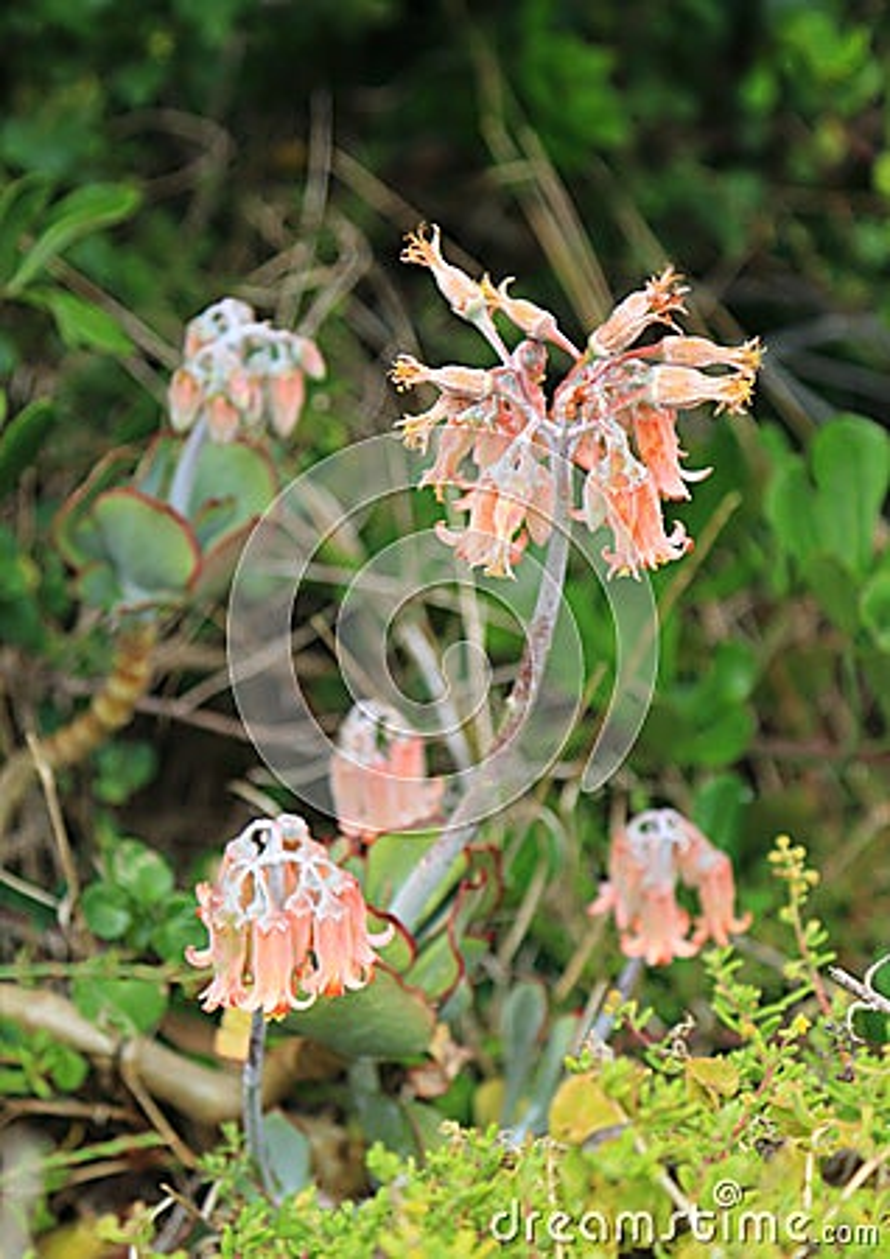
(1) Which lies at the greater depth: point x=678, y=720 or the clump of pink flowers at pixel x=566, y=418?
Solution: Point x=678, y=720.
(2) Measure how far the thick flower stem at pixel x=507, y=728 and point x=155, y=938 are from each other.
Solution: 0.199 m.
(3) camera to the thick flower stem at pixel x=507, y=728 distance pls
Solution: 0.952 m.
